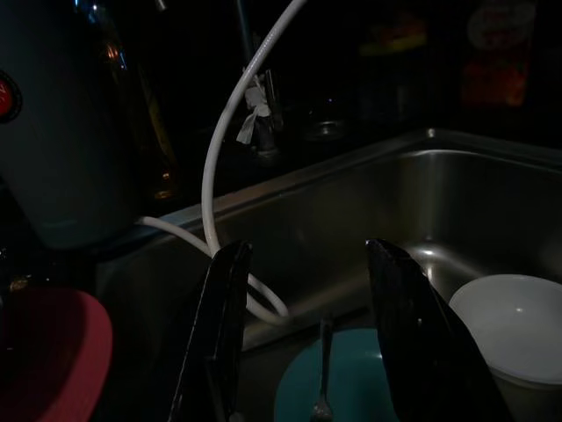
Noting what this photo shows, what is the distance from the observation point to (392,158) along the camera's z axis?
52.0cm

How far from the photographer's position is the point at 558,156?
0.420 meters

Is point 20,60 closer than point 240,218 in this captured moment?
Yes

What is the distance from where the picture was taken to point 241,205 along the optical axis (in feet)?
1.492

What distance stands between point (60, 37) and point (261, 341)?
16.28 inches

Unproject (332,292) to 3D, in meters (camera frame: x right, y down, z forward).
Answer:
(0.076, 0.125, 0.534)

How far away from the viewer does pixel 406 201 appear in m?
0.544

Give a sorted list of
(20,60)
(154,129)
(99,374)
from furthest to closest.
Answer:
(154,129), (20,60), (99,374)

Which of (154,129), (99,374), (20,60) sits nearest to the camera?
(99,374)

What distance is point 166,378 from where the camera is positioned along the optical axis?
0.061m

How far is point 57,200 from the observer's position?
34.4cm

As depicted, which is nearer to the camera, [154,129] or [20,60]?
[20,60]

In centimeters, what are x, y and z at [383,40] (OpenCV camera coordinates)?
(15.3, -25.3, 52.8)

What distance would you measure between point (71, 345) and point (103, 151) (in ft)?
0.676

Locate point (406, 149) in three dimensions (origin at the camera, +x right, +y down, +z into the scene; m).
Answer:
(0.189, -0.091, 0.538)

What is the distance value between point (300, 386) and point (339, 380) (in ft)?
0.153

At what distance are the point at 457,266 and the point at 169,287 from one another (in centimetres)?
42.0

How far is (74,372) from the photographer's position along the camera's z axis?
20.1cm

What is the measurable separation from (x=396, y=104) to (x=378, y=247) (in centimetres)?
51.9

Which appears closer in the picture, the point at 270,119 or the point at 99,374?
the point at 99,374

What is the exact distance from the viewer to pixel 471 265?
527 mm

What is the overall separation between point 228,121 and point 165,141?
11.9 centimetres

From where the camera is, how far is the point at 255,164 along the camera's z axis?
0.502 metres
